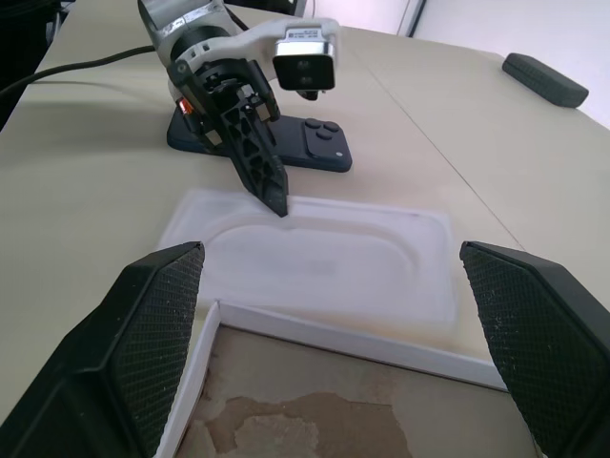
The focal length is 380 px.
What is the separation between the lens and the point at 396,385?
0.191m

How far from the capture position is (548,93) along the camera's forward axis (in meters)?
0.658

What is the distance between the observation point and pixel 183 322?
0.084 meters

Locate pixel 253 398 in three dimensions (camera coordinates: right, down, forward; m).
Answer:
(-0.022, 0.079, 0.173)

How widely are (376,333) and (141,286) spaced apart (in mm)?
167

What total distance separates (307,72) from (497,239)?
0.197 metres

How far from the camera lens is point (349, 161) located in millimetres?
329

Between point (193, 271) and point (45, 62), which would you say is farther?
point (45, 62)

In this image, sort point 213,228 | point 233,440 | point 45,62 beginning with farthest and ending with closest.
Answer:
point 45,62, point 213,228, point 233,440

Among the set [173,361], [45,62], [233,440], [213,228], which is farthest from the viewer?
[45,62]

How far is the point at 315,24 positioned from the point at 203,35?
0.074 m

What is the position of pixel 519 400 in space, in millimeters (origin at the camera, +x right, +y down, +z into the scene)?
(44, 35, 75)

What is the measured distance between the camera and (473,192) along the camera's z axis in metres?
0.351

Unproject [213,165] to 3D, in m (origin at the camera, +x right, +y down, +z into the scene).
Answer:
(-0.067, -0.047, 0.288)

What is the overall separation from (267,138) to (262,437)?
180 millimetres

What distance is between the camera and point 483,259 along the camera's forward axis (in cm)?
9.1

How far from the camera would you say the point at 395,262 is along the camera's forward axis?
0.828ft

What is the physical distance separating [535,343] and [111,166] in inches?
10.70

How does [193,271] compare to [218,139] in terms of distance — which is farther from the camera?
[218,139]

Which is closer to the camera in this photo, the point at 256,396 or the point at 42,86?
the point at 256,396

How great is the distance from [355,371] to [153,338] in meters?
0.145

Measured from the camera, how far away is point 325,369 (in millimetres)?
190

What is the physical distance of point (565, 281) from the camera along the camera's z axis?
0.228ft
